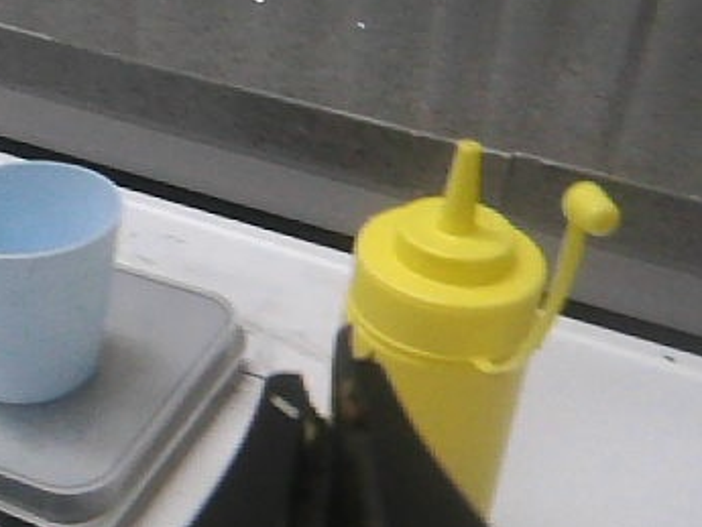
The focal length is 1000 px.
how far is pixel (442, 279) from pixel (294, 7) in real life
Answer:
Approx. 46.0 cm
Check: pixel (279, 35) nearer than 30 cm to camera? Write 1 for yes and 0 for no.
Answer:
0
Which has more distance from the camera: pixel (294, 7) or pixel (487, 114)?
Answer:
Pixel (294, 7)
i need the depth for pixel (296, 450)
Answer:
Approx. 9.4 cm
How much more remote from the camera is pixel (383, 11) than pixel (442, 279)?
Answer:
Approx. 42.9 cm
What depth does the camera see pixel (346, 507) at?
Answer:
Approx. 9.4 cm
